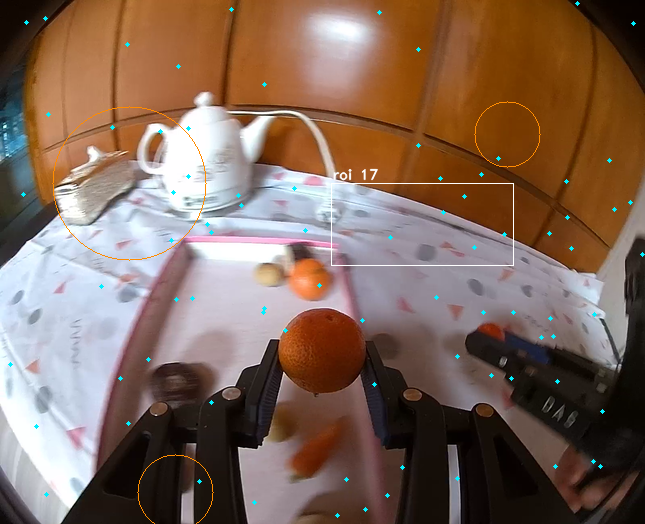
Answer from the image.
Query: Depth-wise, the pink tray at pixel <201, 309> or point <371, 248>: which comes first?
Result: pink tray at pixel <201, 309>
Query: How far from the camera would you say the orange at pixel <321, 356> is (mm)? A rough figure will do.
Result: 94
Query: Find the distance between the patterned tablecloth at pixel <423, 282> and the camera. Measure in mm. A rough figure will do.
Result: 304
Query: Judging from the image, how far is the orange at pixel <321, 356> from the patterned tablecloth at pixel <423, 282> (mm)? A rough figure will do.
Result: 251
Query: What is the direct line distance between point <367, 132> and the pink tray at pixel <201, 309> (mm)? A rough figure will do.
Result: 392
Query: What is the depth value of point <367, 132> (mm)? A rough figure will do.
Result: 384
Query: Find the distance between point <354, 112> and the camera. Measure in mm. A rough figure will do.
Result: 362
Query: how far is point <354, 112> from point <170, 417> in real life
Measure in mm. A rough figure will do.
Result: 469
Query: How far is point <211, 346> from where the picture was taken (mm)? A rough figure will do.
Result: 193
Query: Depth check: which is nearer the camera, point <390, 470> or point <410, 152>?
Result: point <390, 470>
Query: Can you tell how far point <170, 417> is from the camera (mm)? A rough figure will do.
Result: 60
